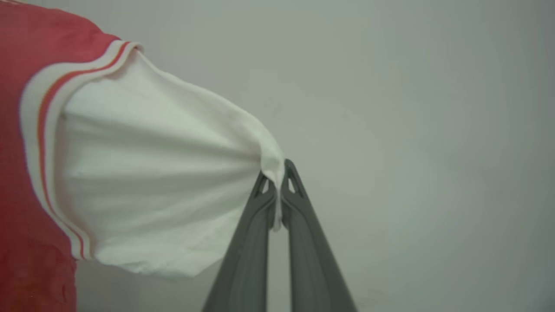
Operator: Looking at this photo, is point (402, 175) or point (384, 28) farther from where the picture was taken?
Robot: point (402, 175)
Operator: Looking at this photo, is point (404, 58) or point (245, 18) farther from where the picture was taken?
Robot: point (404, 58)
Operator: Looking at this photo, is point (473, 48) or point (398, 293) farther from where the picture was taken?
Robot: point (398, 293)
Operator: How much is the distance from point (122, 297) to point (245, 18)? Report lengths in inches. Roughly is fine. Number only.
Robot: 21
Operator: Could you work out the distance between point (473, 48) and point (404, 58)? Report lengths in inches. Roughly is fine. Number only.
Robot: 4
